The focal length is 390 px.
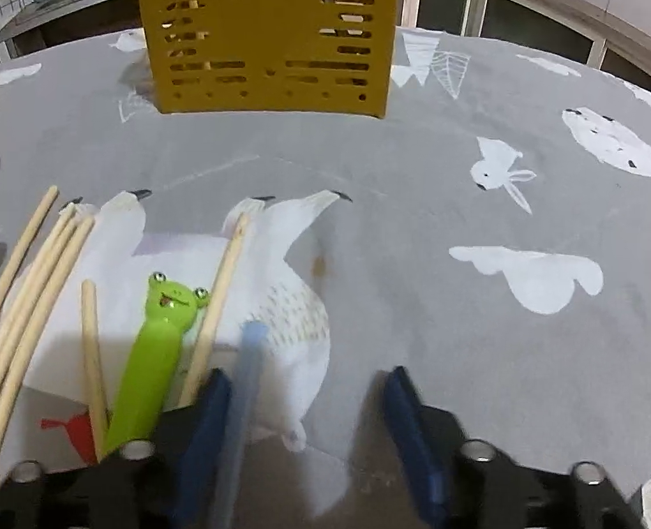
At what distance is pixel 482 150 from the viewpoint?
21.7cm

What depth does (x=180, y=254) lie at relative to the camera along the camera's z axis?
0.16m

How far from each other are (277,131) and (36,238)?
0.15m

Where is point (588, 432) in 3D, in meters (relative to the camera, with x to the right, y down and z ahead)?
(0.099, 0.062, 0.112)

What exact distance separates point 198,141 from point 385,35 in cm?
12.5

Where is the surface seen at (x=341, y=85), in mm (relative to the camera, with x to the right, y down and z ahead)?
(11, -110, 224)

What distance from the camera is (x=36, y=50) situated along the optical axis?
2.334 feet

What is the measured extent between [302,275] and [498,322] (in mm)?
80

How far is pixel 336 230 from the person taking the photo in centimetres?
16.9

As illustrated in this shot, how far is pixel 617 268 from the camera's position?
0.16 meters

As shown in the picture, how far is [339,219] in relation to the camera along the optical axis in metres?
0.17

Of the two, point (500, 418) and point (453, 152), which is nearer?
point (500, 418)

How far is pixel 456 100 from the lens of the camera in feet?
0.84

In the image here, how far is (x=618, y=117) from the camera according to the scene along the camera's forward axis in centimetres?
28.6

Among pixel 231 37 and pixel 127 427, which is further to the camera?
pixel 231 37

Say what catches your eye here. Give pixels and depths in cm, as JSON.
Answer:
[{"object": "green frog-headed utensil", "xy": [154, 357], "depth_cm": 11.5}, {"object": "grey patterned tablecloth", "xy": [432, 210], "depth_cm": 18.0}, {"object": "shorter wooden stick", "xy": [90, 352], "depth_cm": 12.5}, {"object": "translucent bluish straw-like stick", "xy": [237, 428], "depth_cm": 11.4}, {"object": "yellow slotted caddy", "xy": [266, 13], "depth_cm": 18.9}]

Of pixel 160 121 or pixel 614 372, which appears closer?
pixel 614 372

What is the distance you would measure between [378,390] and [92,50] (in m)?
0.43
